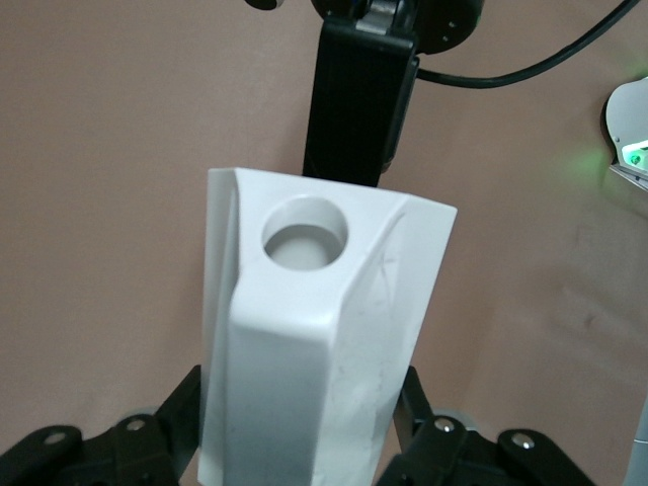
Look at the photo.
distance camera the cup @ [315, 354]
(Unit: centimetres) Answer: 9.1 cm.
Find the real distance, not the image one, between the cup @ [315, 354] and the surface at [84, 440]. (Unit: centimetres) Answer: 7.7 cm.
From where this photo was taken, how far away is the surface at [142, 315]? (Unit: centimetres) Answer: 48.9 cm.
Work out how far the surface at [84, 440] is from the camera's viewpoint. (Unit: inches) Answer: 4.4 in.
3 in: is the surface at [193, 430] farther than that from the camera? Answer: Yep.
